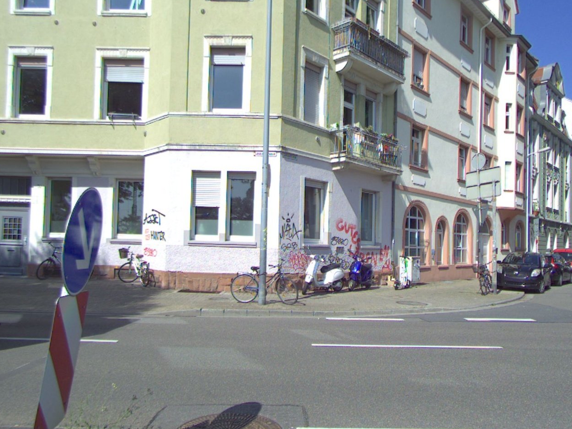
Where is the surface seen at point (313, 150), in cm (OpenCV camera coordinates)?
(88, -199, 1459)

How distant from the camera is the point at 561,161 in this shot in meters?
39.4

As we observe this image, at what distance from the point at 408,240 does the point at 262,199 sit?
1042cm

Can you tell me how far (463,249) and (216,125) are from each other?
16.0m

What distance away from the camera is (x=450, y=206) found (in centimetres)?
2204

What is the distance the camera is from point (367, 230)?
17450 mm

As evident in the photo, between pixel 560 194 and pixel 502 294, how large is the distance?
29645 millimetres

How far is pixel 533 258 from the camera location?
18.6 metres

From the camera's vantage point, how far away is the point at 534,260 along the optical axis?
18537 mm

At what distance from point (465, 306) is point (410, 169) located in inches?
345

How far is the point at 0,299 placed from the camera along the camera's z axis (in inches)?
205

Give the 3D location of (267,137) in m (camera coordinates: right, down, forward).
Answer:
(-0.54, -2.19, 13.45)

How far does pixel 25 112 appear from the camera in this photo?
1792cm

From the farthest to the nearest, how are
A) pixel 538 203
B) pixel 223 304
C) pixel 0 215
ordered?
pixel 538 203 > pixel 223 304 > pixel 0 215

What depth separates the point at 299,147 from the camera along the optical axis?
14.0 m

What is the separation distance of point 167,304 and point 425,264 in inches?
513

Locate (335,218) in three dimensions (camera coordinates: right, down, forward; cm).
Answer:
(168, 14, 1537)

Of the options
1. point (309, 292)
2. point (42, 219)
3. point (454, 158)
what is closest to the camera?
point (42, 219)

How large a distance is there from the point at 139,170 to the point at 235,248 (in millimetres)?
4762

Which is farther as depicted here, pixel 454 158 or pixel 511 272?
pixel 454 158

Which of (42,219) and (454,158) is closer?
(42,219)

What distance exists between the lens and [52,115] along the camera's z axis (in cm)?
1482

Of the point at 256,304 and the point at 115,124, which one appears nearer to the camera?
the point at 256,304
